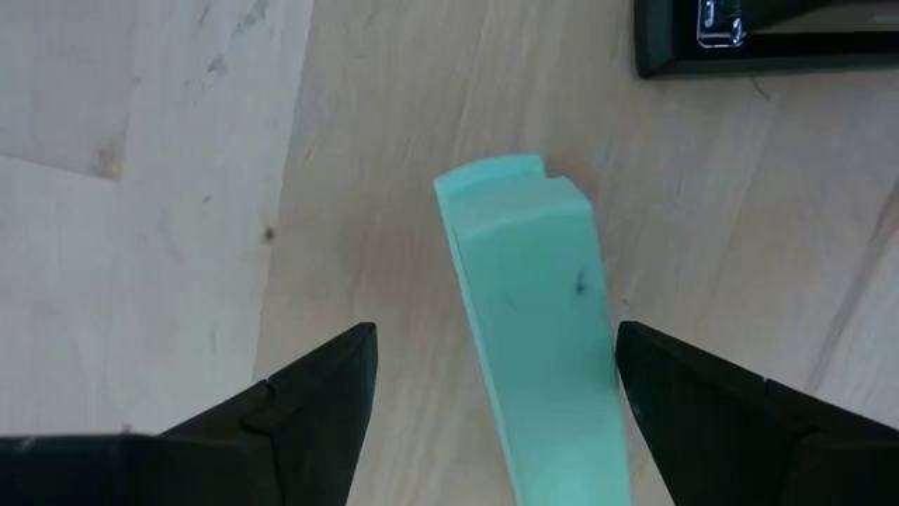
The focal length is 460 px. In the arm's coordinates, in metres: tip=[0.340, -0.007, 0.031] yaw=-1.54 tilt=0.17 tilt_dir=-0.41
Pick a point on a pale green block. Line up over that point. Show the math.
Pale green block: at (520, 225)
Where the gripper would land: (495, 337)
Error right in the picture ≈ 0.003 m
Error up in the picture ≈ 0.029 m
Picture right, in the arm's axes = (cos(yaw), sin(yaw)) = (cos(-1.54), sin(-1.54)) = (0.031, -1.000)
Picture up, in the arm's axes = (-sin(yaw), cos(yaw)) = (1.000, 0.031)
Move = error right × picture right + error up × picture up = 0.003 × (0.031, -1.000) + 0.029 × (1.000, 0.031) = (0.029, -0.002) m
New position = tip + move = (0.340, -0.007) + (0.029, -0.002) = (0.369, -0.009) m
Length of the move = √(0.029² + (-0.002)²) = 0.029 m
Lined up before the move (within 0.02 m)? 0.029 ≥ 0.02, so no
